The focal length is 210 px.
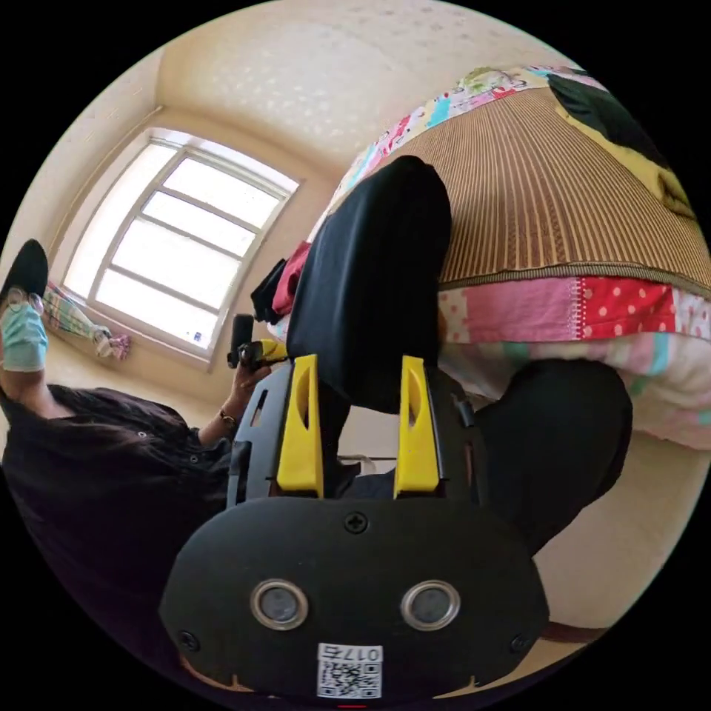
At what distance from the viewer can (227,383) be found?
1.512 meters

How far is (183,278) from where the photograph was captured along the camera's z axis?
126.0cm

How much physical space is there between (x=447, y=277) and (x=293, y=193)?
1.923 meters

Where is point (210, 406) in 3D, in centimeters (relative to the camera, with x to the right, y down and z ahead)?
(-122.1, 36.2, 144.9)

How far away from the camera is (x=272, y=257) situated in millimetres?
1462

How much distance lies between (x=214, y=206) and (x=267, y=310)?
148.4 centimetres

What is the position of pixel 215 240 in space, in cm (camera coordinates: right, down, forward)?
(-119.6, -103.7, 132.3)

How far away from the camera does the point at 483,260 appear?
170 millimetres

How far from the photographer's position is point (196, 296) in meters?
1.352

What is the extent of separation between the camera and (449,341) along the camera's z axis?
20.2 centimetres

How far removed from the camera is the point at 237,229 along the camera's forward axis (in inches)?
54.69

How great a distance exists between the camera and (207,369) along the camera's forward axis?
1405 mm

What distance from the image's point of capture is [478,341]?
174 millimetres

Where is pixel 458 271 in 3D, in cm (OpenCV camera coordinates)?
(10.8, -9.7, 19.3)
